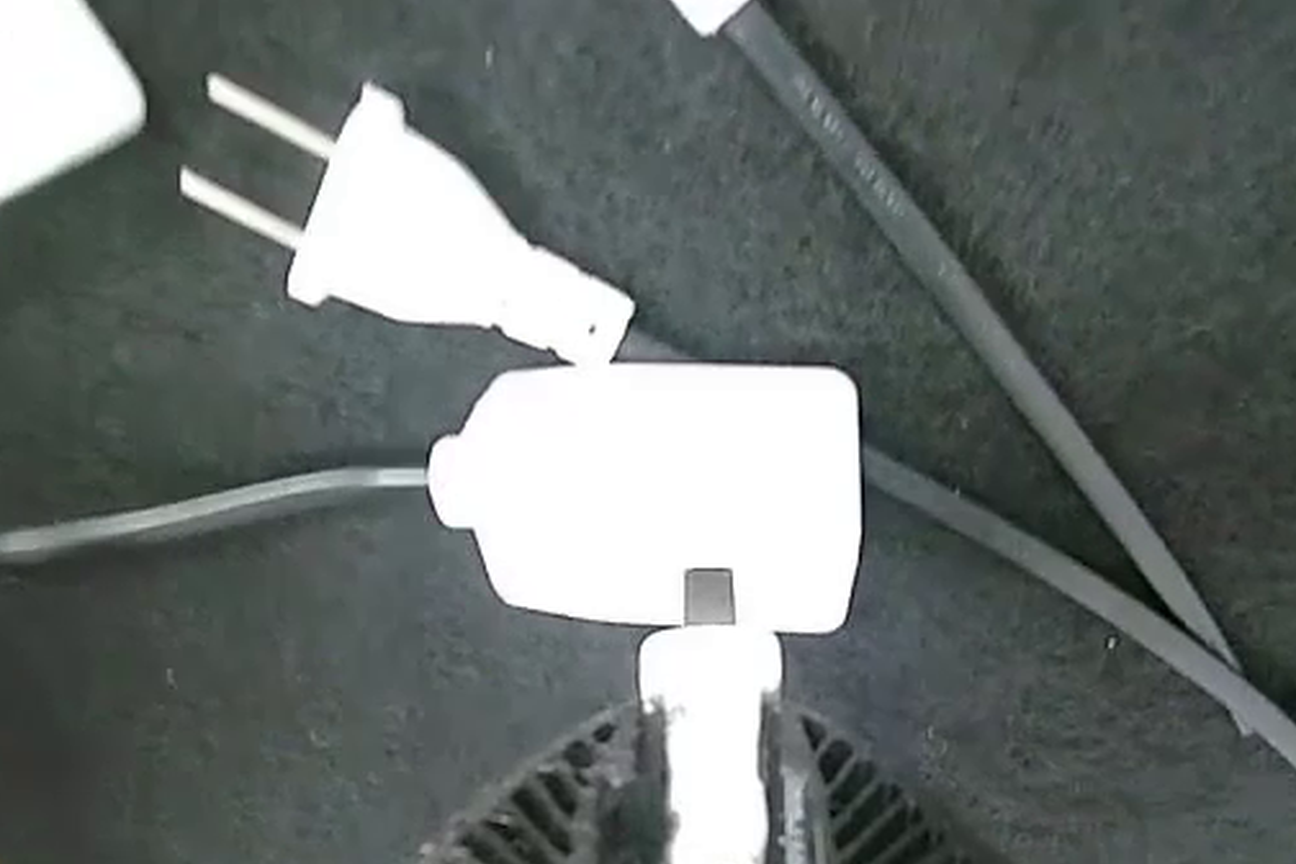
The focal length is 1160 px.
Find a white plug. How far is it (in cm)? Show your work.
Pixel: (402, 240)
Edges: (390, 317), (429, 141)
Size in the image = √((429 - 390)² + (317 - 141)²) = 180 px
Real size ≈ 2.2 cm
Depth = focal length × real size / size in the image = 1160 × 2.2 / 180 = 14.2 cm
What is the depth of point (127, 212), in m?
0.15
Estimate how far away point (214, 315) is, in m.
0.15
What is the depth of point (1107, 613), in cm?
16.9
